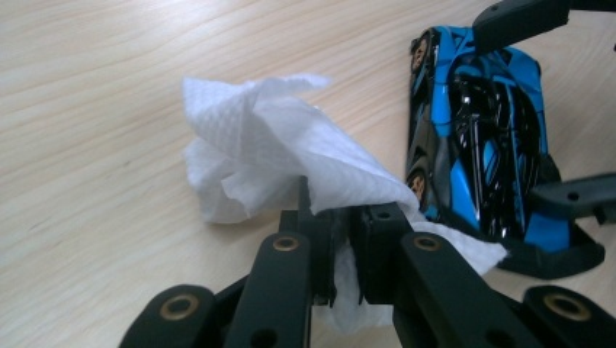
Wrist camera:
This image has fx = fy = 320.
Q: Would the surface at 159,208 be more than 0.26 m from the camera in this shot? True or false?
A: False.
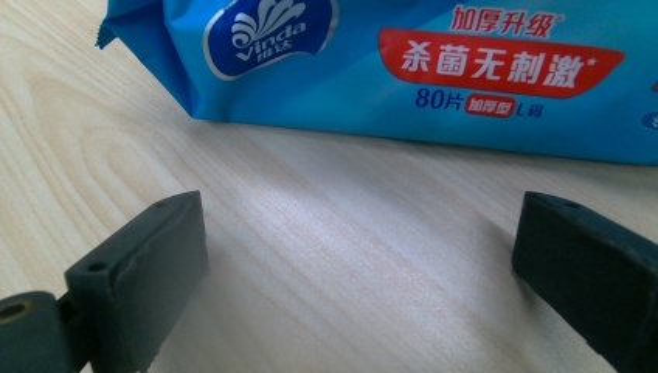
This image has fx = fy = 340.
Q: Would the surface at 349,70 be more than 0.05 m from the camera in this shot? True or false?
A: True.
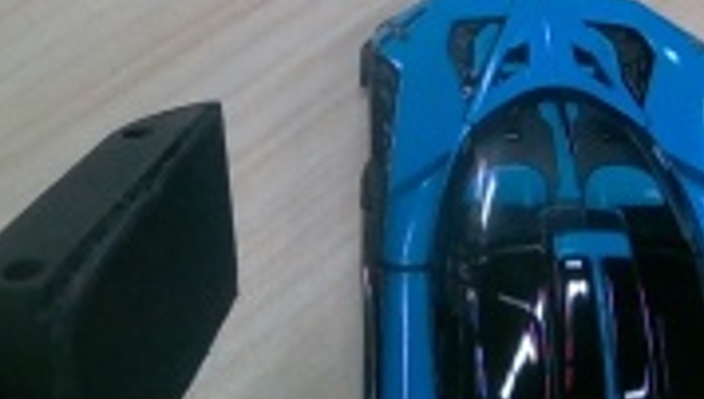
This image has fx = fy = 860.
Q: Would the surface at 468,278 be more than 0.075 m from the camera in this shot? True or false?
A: True.
